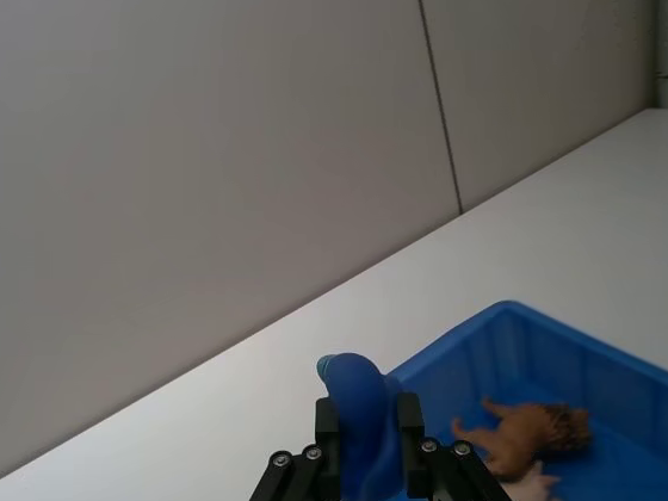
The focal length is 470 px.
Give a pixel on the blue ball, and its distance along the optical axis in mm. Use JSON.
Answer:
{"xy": [354, 422], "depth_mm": 163}

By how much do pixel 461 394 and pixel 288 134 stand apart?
1.032 ft

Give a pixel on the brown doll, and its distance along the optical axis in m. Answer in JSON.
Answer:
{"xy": [530, 433], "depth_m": 0.288}

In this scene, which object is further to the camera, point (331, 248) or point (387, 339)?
point (331, 248)

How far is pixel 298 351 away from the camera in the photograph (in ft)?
1.589

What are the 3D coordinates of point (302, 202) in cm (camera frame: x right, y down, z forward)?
(-3.6, -5.5, 53.4)

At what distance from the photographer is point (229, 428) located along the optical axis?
0.419 meters

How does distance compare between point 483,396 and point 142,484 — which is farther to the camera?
point 142,484

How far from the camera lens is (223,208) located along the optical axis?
0.491 m

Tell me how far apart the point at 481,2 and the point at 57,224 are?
53.5cm

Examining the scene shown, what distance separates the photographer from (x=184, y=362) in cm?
51.3

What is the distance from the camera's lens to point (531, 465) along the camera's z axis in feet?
0.927

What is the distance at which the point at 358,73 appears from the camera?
525mm

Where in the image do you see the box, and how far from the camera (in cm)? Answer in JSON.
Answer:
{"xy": [530, 329], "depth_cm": 33.4}

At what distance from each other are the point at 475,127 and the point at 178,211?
400mm

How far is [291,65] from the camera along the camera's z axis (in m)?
0.486

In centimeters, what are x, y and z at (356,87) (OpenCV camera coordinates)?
(2.5, -18.3, 52.9)

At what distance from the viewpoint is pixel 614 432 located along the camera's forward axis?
30.4 centimetres

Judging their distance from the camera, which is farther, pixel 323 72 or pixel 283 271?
pixel 283 271

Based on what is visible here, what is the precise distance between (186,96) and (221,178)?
3.33 inches
